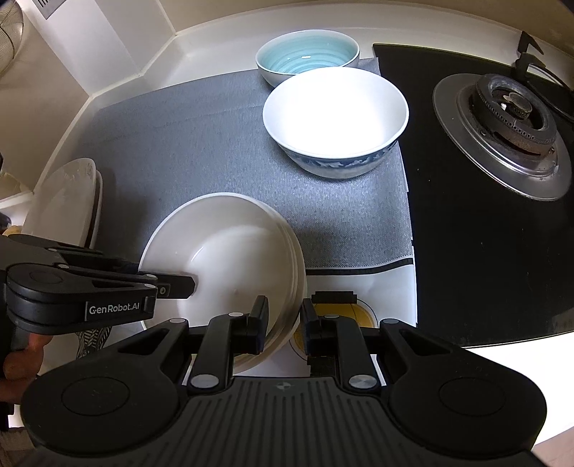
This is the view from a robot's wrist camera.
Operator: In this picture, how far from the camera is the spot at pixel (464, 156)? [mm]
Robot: 214 millimeters from the camera.
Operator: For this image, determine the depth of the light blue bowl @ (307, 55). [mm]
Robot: I'd say 290 millimeters.
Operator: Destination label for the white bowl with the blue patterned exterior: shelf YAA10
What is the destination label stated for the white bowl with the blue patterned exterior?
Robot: Shelf YAA10
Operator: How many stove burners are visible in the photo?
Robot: One stove burner is visible.
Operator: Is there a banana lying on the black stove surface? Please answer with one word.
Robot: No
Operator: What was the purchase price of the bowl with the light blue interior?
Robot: The price of that bowl cannot be determined from the photo.
